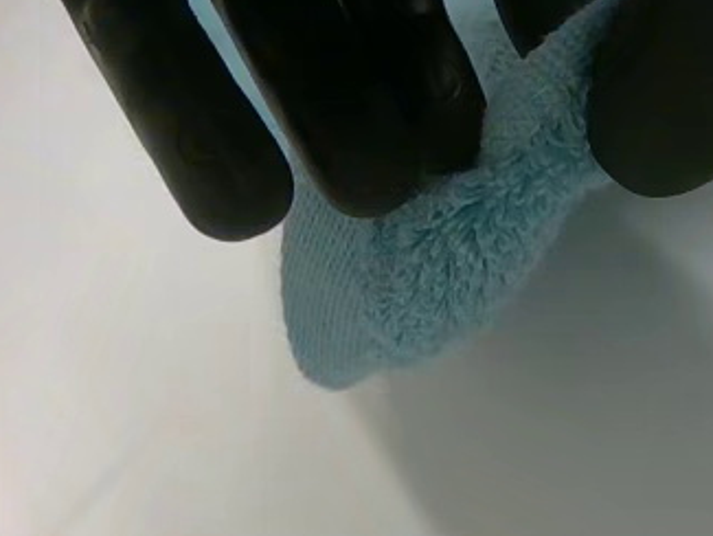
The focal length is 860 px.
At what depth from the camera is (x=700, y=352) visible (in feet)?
0.758

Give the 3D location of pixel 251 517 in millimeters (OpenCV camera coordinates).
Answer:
(-36, 87, 314)

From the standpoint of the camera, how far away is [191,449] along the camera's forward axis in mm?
344

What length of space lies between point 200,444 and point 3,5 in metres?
0.399

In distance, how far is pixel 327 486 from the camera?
29.8 cm

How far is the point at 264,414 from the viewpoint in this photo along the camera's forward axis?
32.9 cm

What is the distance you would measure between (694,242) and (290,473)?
160 millimetres

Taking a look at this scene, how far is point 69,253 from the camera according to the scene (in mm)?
449

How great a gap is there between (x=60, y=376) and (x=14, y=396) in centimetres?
3.0

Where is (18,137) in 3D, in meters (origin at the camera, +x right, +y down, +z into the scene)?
(-0.197, -0.077, 0.529)

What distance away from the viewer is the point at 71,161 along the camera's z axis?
487 mm

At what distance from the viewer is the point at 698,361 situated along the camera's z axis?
0.231m

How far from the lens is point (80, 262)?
17.32 inches

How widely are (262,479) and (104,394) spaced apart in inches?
4.11

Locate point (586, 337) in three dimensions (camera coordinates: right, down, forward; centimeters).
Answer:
(6.9, 2.1, 25.3)

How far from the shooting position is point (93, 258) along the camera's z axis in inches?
17.11
